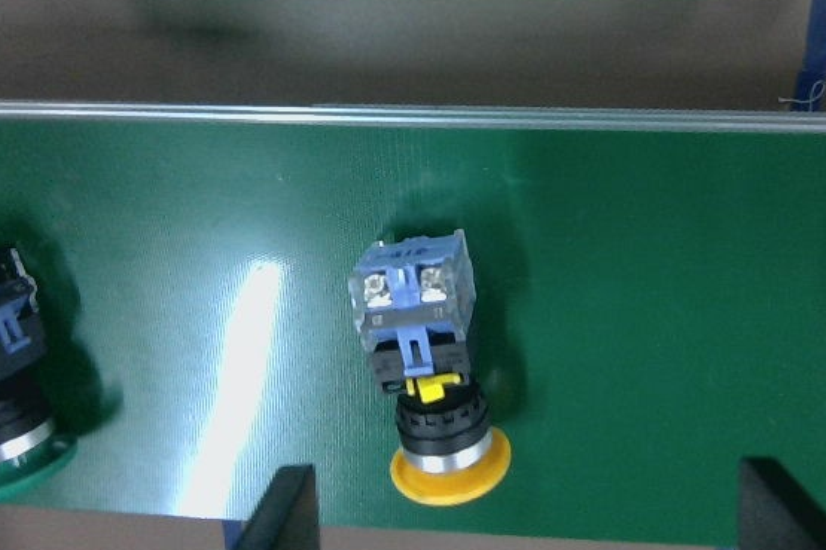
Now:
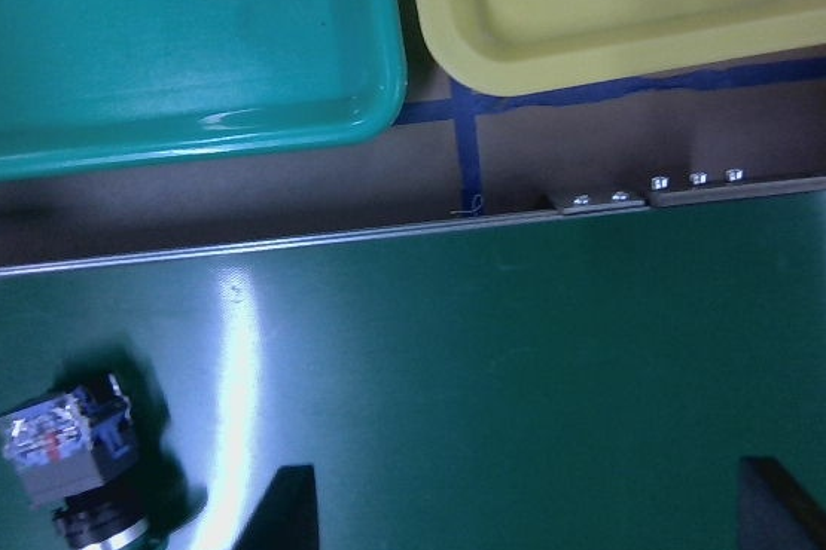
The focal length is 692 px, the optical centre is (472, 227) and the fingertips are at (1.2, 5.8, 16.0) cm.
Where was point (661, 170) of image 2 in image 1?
out of view
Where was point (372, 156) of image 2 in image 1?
[692, 14]
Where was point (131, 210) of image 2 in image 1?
[371, 47]
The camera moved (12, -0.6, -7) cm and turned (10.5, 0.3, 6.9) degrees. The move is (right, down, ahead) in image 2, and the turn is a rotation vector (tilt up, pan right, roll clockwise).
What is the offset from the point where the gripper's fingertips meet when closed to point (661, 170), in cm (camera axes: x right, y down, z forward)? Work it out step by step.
In image 1: out of view, so can't triangulate
Depth by eye ≈ 32.8 cm
Right of the camera = (x − centre x) × depth ÷ focal length = (661 − 472) × 32.8 ÷ 692 = 9.0 cm
Down from the camera = (y − centre y) × depth ÷ focal length = (170 − 227) × 32.8 ÷ 692 = -2.7 cm
From the fingertips = (right, down, depth) − fingertips = (9.0, -2.7, 32.8) − (1.2, 5.8, 16.0) = (7.8, -8.5, 16.8) cm
Between the fingers? no
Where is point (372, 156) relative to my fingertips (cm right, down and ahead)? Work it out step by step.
In image 1: (692, 14)
Lens distortion: small
With the camera's turn undone = (692, 14) rotated by (-10.5, -0.3, -6.9) degrees = (661, 124)
Disparity in x = 661 − 372 = 289 px
Pixels from centre = 661 − 472 = 189 px
Depth = (focal length × move right − pixels from centre × move ahead) ÷ disparity = (692 × 12 − 189 × (-7)) ÷ 289 = (8304 − (-1323)) ÷ 289 = 9627 ÷ 289 = 33.3 cm
Right of the camera = (x − centre x) × depth ÷ focal length = (372 − 472) × 33.3 ÷ 692 = -4.8 cm
Down from the camera = (y − centre y) × depth ÷ focal length = (156 − 227) × 33.3 ÷ 692 = -3.4 cm
From the fingertips = (right, down, depth) − fingertips = (-4.8, -3.4, 33.3) − (1.2, 5.8, 16.0) = (-6.0, -9.2, 17.3) cm
Between the fingers? no
